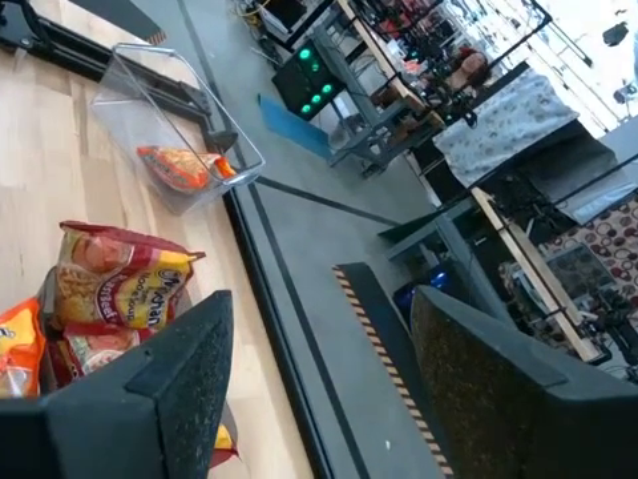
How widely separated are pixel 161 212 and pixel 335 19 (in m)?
3.876

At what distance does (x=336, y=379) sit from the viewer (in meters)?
2.120

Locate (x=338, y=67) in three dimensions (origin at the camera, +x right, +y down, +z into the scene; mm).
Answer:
(152, -1428, 3596)

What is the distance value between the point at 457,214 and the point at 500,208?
0.986 feet

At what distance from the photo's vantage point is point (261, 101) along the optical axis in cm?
333.1

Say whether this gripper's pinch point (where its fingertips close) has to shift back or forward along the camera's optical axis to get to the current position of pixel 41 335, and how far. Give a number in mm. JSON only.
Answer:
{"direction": "forward", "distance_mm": 220}

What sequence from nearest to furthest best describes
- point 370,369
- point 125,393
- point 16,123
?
point 125,393 → point 16,123 → point 370,369

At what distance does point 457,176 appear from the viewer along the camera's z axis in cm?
513.6

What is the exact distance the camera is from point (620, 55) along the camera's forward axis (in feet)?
13.055

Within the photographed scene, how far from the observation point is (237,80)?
10.595ft

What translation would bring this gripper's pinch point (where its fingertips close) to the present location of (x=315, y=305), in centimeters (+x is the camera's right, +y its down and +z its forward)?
(-2.4, 33.5, 222.1)

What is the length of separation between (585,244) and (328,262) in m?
2.501

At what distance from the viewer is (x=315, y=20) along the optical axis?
13.771 feet

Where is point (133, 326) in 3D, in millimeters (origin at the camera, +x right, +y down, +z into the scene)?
(-175, 82, 392)

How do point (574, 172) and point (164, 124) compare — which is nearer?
point (164, 124)

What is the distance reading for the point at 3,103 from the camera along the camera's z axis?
48.6 centimetres

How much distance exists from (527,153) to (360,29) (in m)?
2.372

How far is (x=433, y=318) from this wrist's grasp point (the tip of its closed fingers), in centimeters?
2.8

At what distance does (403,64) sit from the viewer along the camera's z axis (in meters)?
3.500

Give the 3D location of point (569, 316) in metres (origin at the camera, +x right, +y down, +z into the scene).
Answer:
(1.476, 0.454, 2.685)

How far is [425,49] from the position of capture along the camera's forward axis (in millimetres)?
3868

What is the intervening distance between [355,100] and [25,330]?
11.513ft

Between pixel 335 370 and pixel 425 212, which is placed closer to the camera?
pixel 335 370

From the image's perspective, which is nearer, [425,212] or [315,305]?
[315,305]

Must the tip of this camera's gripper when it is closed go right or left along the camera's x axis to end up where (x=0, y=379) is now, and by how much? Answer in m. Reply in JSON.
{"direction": "left", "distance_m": 0.227}

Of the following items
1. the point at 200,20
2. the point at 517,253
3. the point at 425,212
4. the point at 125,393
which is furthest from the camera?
the point at 425,212

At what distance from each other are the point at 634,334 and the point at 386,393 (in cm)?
180.5
